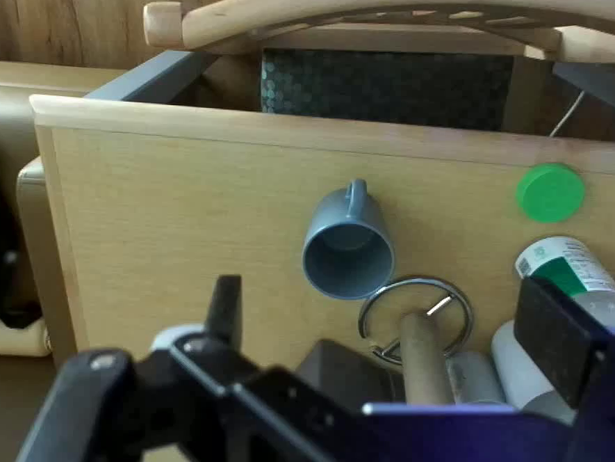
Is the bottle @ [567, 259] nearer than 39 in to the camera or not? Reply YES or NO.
YES
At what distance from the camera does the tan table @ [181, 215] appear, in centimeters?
Roughly 56.7 cm
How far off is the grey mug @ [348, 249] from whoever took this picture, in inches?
Roughly 22.2 in
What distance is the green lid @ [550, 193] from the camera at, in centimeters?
Roughly 52.1 cm
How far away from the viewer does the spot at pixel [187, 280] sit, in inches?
Roughly 24.0 in
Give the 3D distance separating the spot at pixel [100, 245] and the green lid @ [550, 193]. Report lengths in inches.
Roughly 19.5 in
